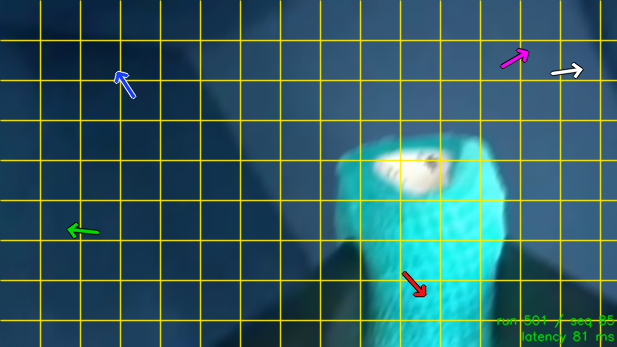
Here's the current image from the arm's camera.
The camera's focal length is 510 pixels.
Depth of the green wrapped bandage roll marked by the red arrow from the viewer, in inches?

About 3.5 in.

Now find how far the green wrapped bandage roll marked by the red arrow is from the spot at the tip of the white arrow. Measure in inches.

About 8.7 in.

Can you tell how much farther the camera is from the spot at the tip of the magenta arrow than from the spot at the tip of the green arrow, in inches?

About 4.1 in.

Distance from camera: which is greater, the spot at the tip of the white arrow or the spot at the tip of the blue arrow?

The spot at the tip of the white arrow.

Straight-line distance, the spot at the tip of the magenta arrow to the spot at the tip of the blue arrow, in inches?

About 7.6 in.

